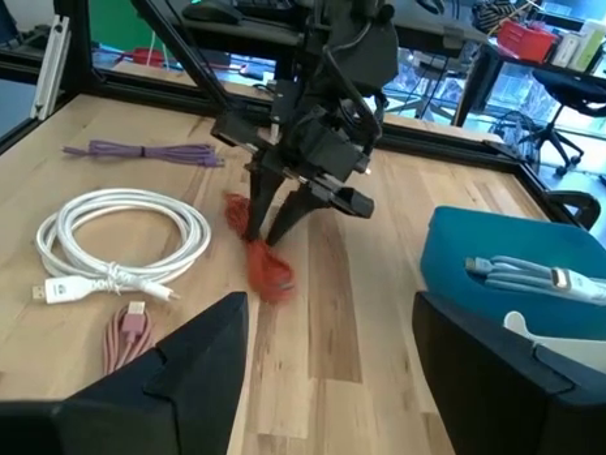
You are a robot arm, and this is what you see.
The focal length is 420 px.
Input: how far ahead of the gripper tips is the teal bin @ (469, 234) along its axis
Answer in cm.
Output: 32.9 cm.
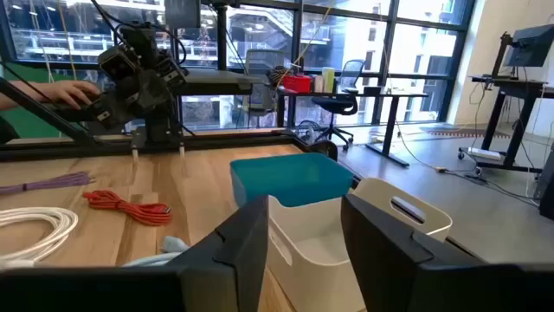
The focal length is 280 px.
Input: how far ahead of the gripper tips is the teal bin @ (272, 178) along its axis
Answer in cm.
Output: 32.7 cm.
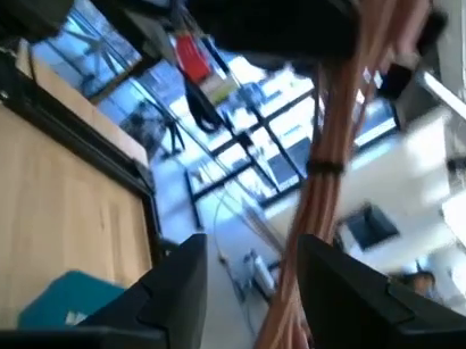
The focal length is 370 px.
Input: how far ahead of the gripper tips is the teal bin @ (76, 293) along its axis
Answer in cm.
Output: 21.0 cm.
